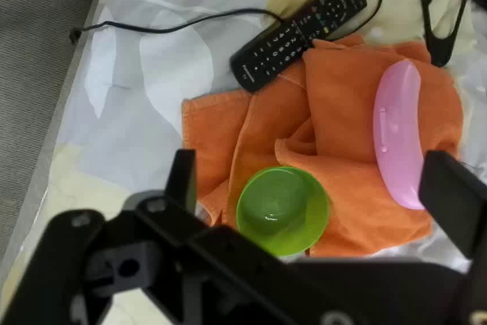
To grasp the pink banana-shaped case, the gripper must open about 5 centimeters.
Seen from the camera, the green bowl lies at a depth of 58 centimeters.
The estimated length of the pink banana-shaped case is 18 centimeters.
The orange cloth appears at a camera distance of 52 centimeters.
